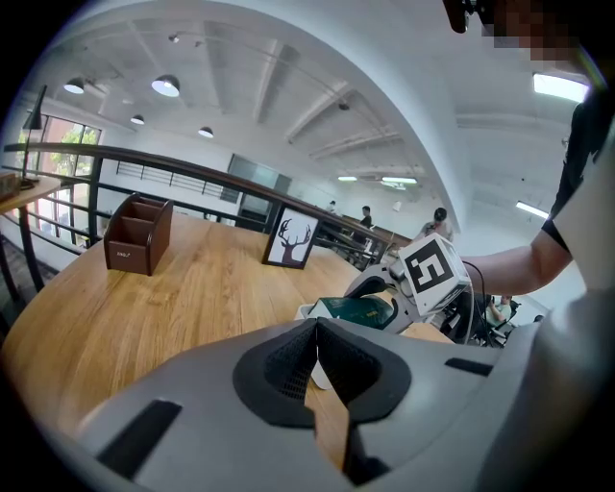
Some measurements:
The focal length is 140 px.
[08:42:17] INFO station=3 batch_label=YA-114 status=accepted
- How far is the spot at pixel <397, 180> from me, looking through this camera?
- About 3.74 m.
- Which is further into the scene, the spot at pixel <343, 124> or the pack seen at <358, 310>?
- The spot at pixel <343, 124>.
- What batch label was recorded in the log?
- The recorded batch label is YA-114.
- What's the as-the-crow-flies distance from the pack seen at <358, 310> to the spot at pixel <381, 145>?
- About 4.42 m.
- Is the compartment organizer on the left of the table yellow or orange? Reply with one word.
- Brown
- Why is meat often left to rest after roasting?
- To help it keep its juices
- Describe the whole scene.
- A gripper with dark fingertips reaches over a wooden table in a bright, open indoor space with a white ceiling and hanging lamps. An organizer and a framed picture sit on the table, and a second gripper with a black and white marker is at a green and white item. A person's arm is on the right, with other people farther back.
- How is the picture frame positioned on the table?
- Standing upright
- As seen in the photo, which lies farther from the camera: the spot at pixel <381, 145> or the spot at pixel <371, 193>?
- The spot at pixel <371, 193>.
